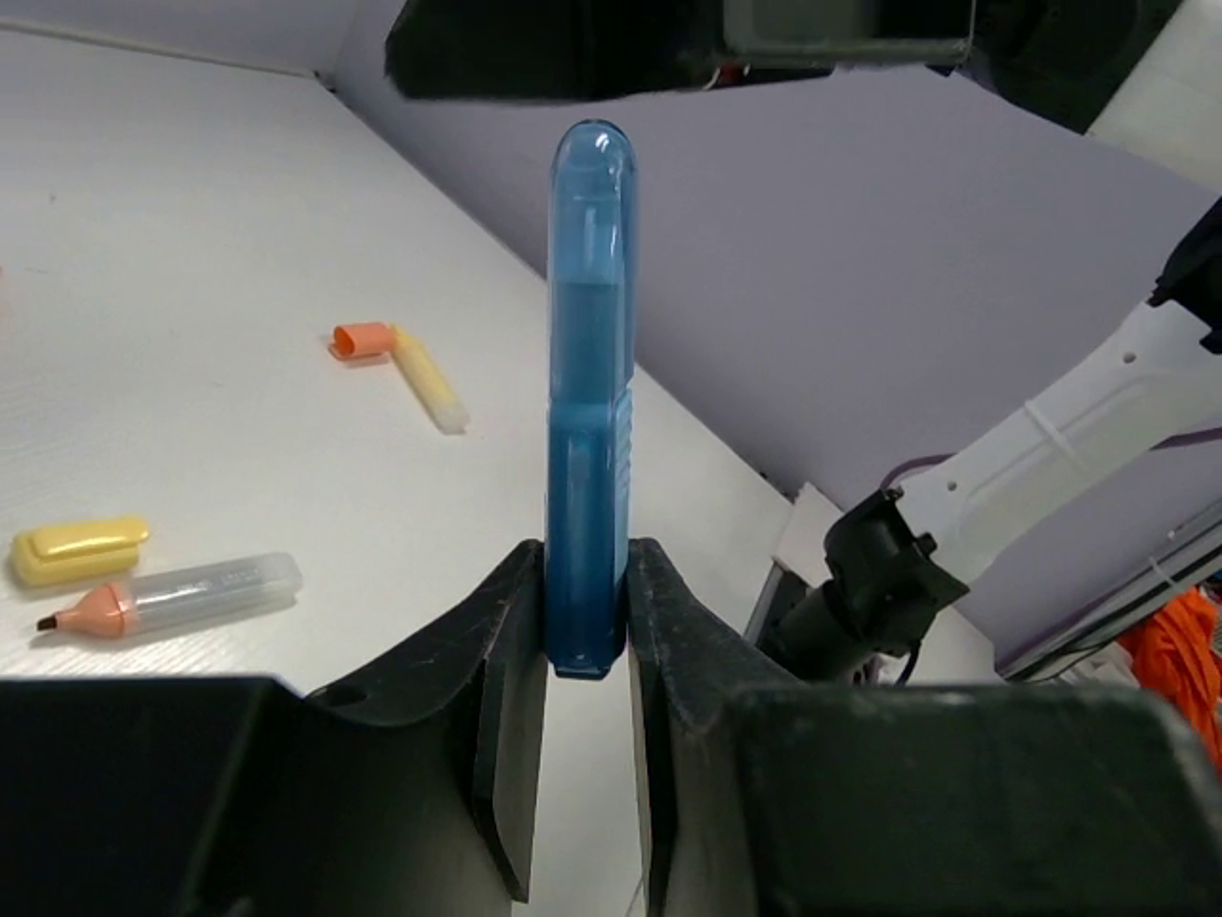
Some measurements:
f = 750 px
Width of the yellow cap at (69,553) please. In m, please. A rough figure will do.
About 0.02 m, judging by the image.
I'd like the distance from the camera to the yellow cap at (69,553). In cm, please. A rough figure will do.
It's 29 cm away.
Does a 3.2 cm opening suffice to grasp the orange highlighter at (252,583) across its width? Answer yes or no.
yes
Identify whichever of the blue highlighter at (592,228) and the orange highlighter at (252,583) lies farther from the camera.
The more distant is the orange highlighter.
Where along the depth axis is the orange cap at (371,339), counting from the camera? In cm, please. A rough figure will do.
It's roughly 51 cm from the lens.
